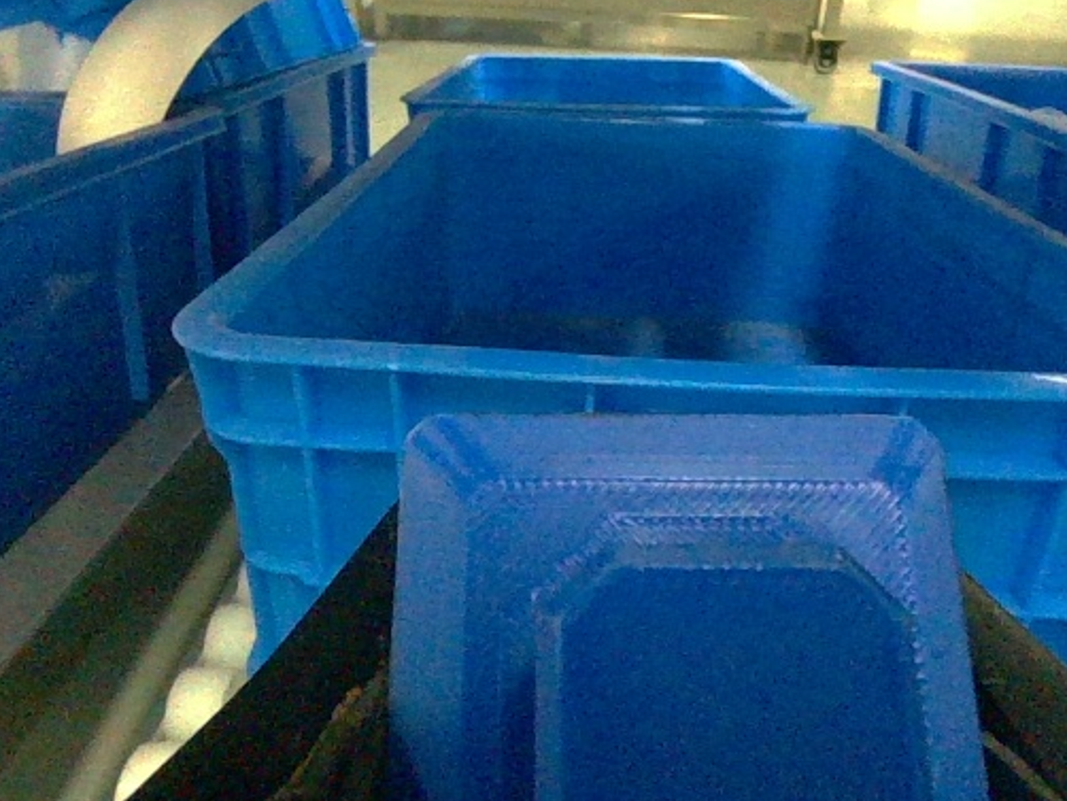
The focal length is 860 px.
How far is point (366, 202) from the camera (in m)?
0.409
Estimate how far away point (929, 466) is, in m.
0.068
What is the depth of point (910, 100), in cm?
91.8
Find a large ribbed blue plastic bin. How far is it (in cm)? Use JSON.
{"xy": [651, 608], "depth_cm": 6.1}
